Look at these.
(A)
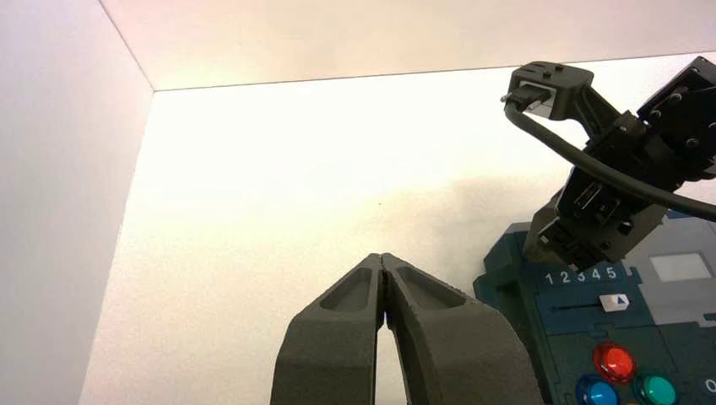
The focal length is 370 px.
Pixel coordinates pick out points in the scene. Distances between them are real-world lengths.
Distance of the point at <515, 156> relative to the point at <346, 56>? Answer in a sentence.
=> My estimate is 11 inches.
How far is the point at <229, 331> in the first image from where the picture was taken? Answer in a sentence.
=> I'd say 16 inches.
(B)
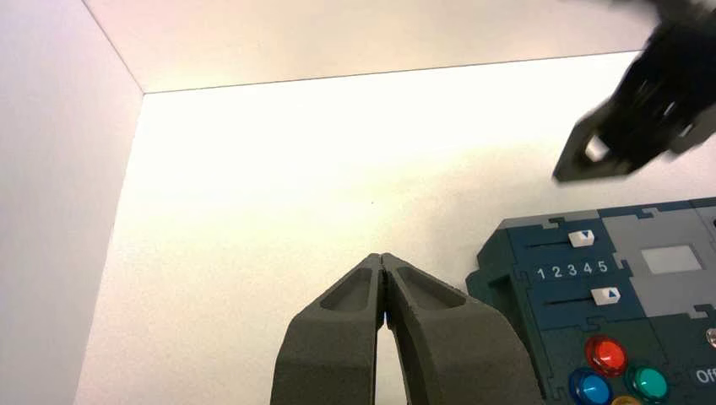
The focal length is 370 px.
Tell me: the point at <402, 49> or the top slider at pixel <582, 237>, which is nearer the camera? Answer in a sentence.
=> The top slider at pixel <582, 237> is closest.
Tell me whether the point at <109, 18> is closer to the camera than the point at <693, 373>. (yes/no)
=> No
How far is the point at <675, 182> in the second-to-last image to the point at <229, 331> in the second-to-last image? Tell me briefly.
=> Looks like 16 inches.
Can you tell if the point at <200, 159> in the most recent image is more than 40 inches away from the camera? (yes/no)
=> No
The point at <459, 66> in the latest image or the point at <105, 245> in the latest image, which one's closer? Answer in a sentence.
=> The point at <105, 245> in the latest image is closest.
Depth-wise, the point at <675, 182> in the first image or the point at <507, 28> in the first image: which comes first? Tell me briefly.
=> Closer: the point at <675, 182> in the first image
